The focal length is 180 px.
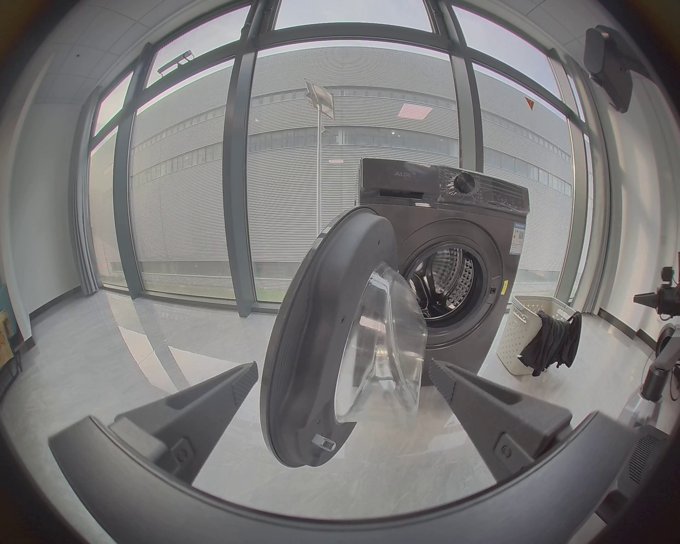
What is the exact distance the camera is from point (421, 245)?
491 mm

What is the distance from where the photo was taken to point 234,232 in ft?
3.341

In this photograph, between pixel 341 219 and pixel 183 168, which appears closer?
pixel 341 219

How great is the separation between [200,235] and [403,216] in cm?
140.3

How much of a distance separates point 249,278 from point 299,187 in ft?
2.313

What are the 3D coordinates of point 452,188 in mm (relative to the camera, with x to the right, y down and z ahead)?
(304, -226, 423)

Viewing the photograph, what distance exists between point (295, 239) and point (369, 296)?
3.378 ft

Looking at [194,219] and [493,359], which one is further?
[194,219]

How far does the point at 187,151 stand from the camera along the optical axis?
3.150 feet

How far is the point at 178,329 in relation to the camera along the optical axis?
38.31 inches

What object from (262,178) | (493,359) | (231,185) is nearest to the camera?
(493,359)

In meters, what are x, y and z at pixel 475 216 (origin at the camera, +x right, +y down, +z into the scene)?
(0.391, -0.160, 0.445)

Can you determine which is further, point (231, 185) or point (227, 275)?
point (227, 275)

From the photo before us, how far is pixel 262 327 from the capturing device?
1.092 meters

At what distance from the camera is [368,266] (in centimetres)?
21.4

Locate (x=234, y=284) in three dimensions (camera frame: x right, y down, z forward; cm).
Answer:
(-69.0, 8.7, 111.4)

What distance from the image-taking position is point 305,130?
3.098 feet

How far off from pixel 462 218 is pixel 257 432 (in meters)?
0.944

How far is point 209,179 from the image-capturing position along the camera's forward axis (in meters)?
1.035

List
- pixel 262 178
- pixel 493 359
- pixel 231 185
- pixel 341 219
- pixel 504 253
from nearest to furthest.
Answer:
pixel 341 219, pixel 504 253, pixel 493 359, pixel 231 185, pixel 262 178

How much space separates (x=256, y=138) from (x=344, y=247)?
127.0 centimetres

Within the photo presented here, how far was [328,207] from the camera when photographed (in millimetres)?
1092

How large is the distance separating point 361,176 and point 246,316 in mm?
1179
